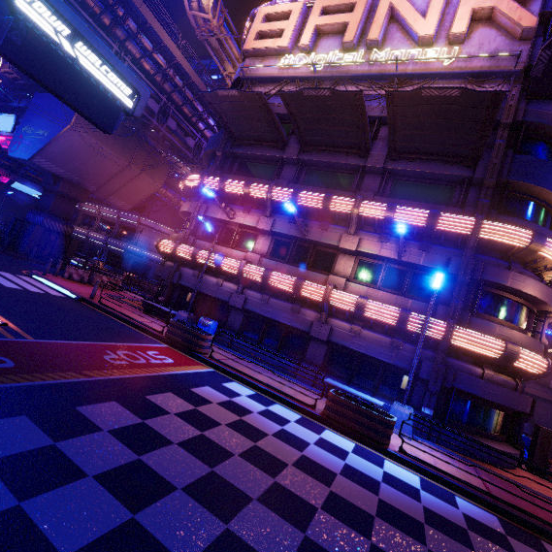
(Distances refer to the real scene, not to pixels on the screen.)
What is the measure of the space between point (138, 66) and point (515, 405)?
31345 mm

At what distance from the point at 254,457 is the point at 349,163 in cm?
1509

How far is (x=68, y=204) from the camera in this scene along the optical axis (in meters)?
27.8

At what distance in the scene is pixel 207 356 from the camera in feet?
43.8

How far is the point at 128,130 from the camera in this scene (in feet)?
88.4

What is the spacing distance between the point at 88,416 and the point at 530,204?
1847cm

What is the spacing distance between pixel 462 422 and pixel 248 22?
1132 inches

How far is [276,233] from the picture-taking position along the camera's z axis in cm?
1794

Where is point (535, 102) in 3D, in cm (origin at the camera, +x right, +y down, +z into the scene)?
(1194, -802, 1434)

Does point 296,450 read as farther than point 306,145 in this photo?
No

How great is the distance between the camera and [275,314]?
16.6 metres

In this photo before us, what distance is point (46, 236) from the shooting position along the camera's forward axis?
26.2 meters

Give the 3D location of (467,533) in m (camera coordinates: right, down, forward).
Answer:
(4.03, 5.42, 6.93)

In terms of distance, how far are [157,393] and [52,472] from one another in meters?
3.91

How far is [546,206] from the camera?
47.6 feet

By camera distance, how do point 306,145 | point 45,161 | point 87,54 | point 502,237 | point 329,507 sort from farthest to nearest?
point 45,161, point 306,145, point 502,237, point 87,54, point 329,507

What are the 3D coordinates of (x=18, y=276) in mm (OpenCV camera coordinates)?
(-14310, -27, 16847)

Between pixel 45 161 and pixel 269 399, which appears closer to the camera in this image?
pixel 269 399

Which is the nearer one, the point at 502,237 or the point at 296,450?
the point at 296,450

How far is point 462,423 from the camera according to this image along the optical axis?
13517mm

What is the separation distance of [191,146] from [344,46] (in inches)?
683

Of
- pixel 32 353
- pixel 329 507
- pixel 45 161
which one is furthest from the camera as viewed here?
pixel 45 161

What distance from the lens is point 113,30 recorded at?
2062 centimetres
